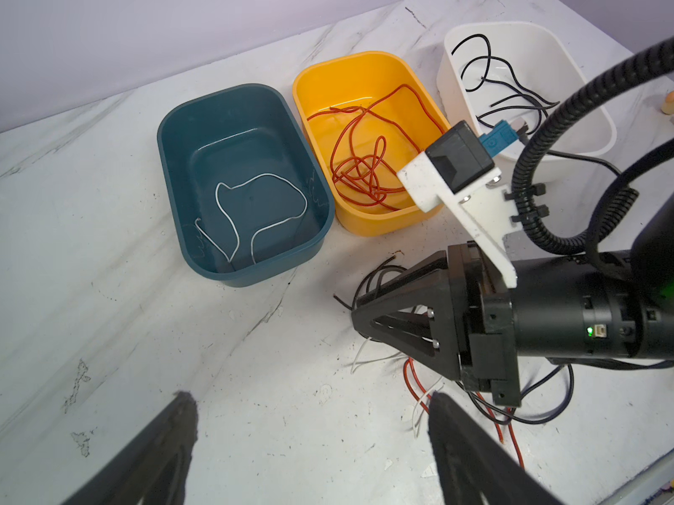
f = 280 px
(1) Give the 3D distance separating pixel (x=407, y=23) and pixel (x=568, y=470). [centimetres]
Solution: approx 64.5 centimetres
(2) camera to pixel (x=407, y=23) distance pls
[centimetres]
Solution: Depth: 53.8 centimetres.
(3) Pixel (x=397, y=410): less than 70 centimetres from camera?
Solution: Yes
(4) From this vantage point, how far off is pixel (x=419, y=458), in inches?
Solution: That's 10.8 inches.
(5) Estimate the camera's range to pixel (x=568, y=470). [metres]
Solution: Somewhere near 0.279 metres.
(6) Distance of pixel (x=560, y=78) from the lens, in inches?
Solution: 16.6 inches.
